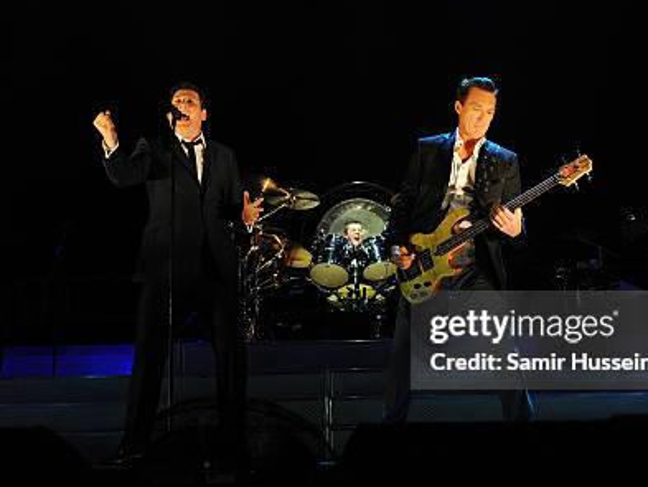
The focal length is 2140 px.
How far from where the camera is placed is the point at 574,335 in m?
16.3

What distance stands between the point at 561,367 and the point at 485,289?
12.5ft

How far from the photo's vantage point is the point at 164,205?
11.2 m

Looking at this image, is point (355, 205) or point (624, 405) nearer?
point (624, 405)

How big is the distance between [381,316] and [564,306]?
4121mm

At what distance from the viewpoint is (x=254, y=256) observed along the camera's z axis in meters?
20.3

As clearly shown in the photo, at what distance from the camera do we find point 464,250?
440 inches

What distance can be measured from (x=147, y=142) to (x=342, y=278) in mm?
9895

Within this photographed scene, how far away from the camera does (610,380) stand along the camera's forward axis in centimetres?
1480

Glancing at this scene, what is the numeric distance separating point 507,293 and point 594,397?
2.74m

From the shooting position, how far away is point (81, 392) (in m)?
15.3

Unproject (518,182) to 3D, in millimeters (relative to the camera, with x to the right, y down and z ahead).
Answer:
(1023, -321, 11282)

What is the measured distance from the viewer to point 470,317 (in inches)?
452

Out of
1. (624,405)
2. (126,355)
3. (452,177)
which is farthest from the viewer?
(126,355)

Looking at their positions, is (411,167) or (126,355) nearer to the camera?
(411,167)

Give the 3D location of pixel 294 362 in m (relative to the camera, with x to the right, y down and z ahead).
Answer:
(-0.23, 0.92, 16.66)

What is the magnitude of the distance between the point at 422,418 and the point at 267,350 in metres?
3.13

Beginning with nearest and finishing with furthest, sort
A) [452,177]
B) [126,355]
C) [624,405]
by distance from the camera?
[452,177]
[624,405]
[126,355]

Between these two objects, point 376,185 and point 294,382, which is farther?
point 376,185

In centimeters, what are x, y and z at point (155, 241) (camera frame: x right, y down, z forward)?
(-87, -1, 1109)

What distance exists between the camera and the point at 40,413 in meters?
14.6

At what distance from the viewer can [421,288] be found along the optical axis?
1110 cm

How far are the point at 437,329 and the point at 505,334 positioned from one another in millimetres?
853
